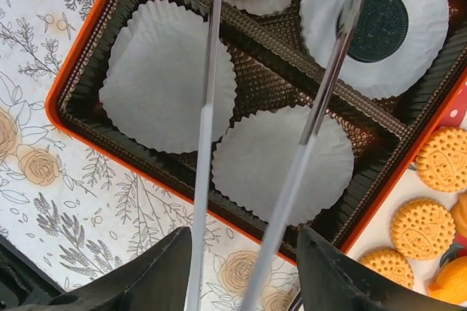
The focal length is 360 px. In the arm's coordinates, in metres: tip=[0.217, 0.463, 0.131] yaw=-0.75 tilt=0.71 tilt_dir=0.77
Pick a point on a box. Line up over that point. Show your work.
Box: at (75, 78)
Spot straight below the gripper: (238, 190)
Offset right in the image ≈ -0.095 m
Offset up in the image ≈ 0.074 m
Image right, in the arm's axes = (cos(yaw), sin(yaw)) = (cos(-0.75), sin(-0.75)) = (0.732, -0.682)
Image up, in the arm's axes = (-sin(yaw), cos(yaw)) = (0.682, 0.732)
Move = offset right × image right + offset up × image up = -0.095 × (0.732, -0.682) + 0.074 × (0.682, 0.732) = (-0.019, 0.119) m
Goal = tip + move = (0.217, 0.463) + (-0.019, 0.119) = (0.198, 0.582) m
Length of the move = √((-0.019)² + 0.119²) = 0.121 m
Lined up before the move (within 0.02 m)? 0.121 ≥ 0.02, so no
